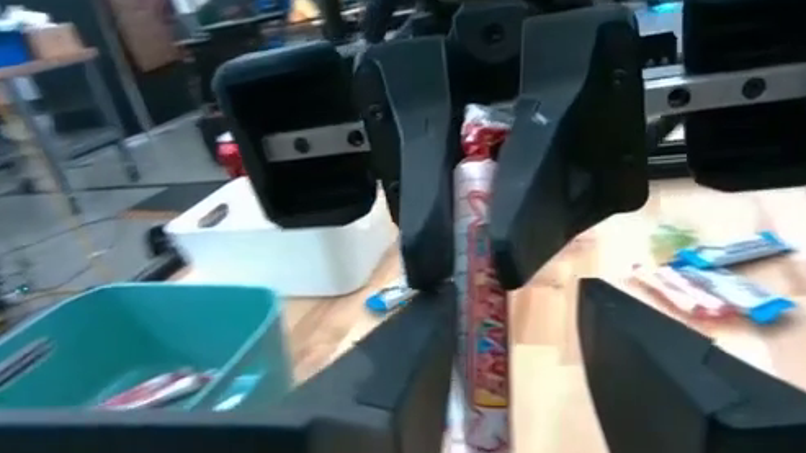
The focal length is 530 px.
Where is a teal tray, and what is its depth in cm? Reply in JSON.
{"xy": [128, 332], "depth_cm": 42.1}
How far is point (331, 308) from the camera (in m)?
0.477
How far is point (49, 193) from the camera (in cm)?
386.6
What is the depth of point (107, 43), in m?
3.966
